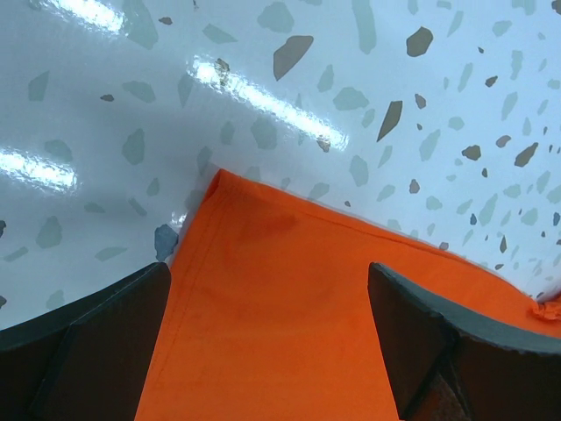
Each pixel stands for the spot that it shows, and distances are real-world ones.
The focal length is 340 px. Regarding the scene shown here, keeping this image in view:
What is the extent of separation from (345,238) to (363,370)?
0.128 m

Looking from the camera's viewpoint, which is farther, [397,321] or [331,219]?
[331,219]

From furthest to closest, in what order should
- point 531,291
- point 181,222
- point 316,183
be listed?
point 531,291
point 316,183
point 181,222

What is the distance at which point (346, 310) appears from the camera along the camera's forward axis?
24.3cm

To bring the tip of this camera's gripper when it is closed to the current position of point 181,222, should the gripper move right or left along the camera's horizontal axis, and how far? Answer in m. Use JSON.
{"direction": "left", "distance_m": 0.047}

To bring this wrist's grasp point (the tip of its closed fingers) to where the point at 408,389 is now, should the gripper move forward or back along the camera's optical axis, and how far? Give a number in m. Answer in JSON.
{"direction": "back", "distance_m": 0.046}

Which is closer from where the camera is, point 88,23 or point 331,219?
point 88,23

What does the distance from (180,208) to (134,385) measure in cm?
8.9

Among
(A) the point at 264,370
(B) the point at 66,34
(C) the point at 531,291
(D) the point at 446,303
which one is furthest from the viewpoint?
(C) the point at 531,291

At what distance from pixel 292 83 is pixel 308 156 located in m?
0.040

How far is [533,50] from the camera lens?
227 millimetres

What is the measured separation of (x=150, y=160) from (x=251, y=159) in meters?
0.050

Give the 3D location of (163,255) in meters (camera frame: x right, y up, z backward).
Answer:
(-0.066, -0.023, -0.184)

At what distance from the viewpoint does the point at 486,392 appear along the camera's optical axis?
0.064 m

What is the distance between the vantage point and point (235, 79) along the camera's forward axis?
16.5 centimetres

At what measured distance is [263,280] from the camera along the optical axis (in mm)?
209

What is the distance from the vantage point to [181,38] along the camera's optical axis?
0.494ft

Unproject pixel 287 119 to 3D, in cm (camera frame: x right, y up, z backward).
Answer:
(0.1, 5.0, -18.2)

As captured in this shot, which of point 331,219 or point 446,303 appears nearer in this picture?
point 446,303

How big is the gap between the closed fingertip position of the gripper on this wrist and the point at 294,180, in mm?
66

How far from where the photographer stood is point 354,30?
17.7cm

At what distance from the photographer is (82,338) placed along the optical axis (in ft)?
0.273

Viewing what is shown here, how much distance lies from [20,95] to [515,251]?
364 mm

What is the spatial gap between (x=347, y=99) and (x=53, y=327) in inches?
6.63

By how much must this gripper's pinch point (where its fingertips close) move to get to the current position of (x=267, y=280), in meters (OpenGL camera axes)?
(-0.003, -0.017, -0.063)

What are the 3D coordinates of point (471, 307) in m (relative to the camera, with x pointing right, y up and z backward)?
(0.162, -0.083, -0.297)

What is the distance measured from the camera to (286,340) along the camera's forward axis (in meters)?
0.234
